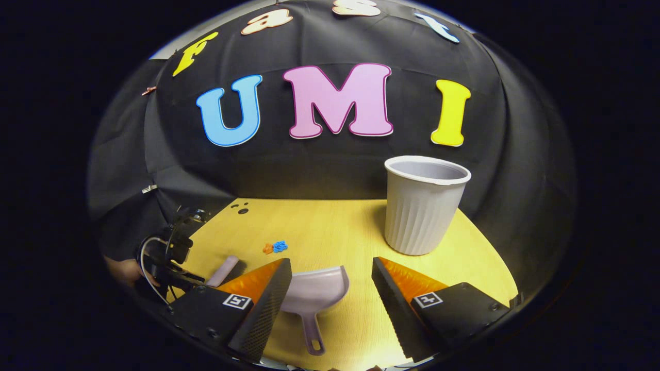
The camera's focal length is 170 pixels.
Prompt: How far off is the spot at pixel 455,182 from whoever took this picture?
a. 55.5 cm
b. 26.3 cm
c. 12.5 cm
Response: b.

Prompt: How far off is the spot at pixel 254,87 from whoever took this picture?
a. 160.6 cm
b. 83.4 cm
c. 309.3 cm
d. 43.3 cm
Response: d.

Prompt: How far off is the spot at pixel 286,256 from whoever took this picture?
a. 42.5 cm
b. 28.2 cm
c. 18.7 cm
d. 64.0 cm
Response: a.

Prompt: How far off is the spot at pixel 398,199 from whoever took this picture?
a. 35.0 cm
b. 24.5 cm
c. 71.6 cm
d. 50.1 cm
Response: a.

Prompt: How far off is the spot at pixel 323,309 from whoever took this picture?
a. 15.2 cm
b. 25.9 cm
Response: b.

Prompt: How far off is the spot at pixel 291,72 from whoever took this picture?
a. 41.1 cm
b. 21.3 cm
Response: a.

